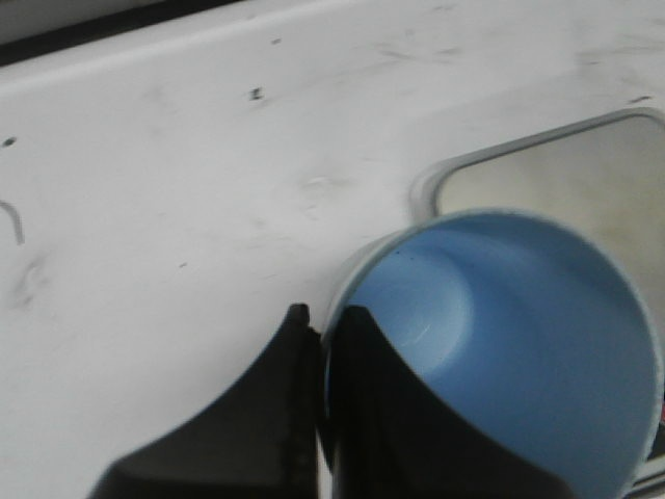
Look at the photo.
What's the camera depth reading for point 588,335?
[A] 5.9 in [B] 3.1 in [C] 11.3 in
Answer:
[A]
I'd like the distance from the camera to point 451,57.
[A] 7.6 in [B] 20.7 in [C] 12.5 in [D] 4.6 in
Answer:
[C]
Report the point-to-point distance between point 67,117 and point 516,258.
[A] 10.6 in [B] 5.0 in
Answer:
[A]
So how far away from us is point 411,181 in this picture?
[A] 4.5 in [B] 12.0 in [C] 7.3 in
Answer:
[B]
